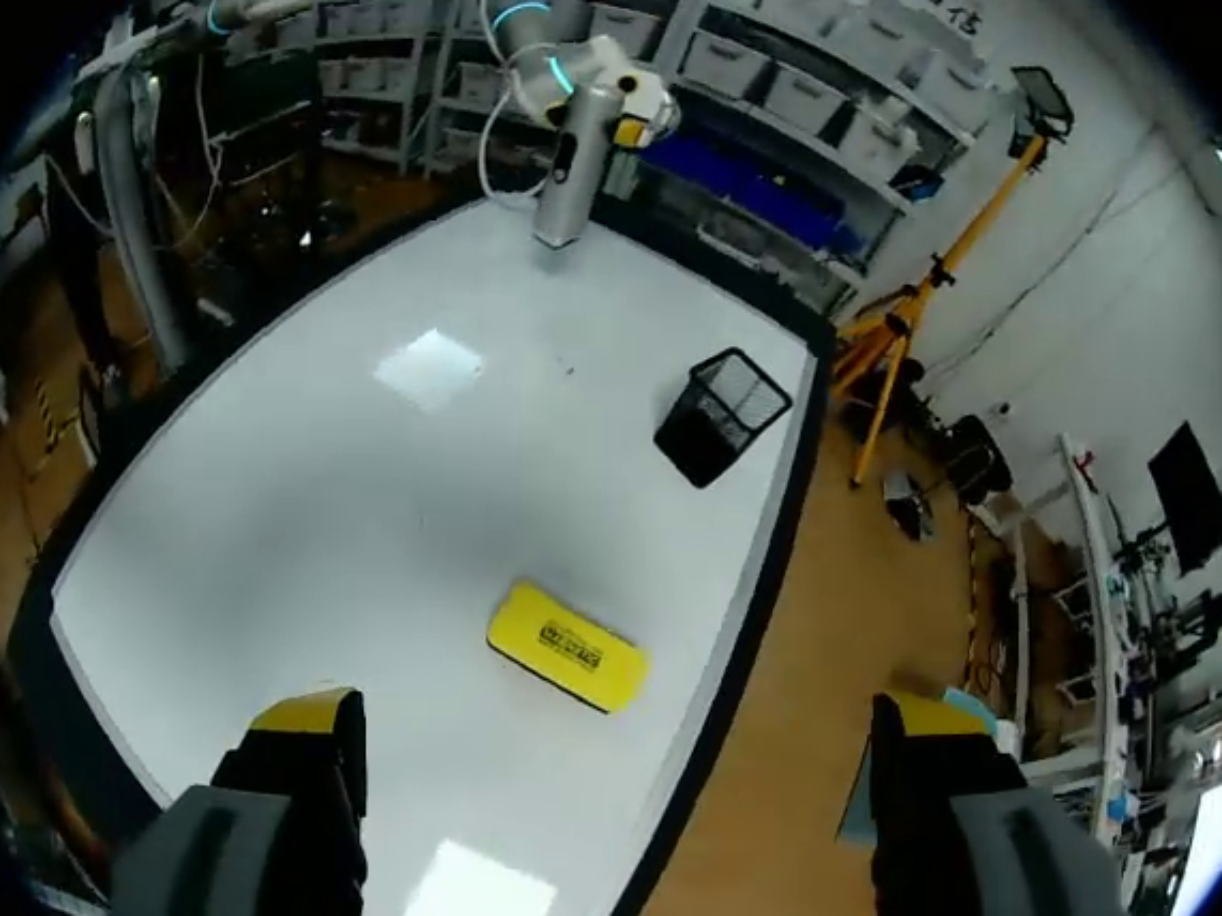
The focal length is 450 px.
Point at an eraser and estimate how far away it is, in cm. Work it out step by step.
Location: (568, 647)
Endpoints: (496, 607), (638, 691)
Apparent size = sqrt((638 - 496)^2 + (691 - 607)^2) = 165 px
Actual size: about 11.4 cm
Depth = focal length * actual size / apparent size = 450 * 11.4 / 165 = 31.1 cm
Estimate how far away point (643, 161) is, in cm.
150.8
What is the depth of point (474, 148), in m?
1.740
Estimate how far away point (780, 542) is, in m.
0.430
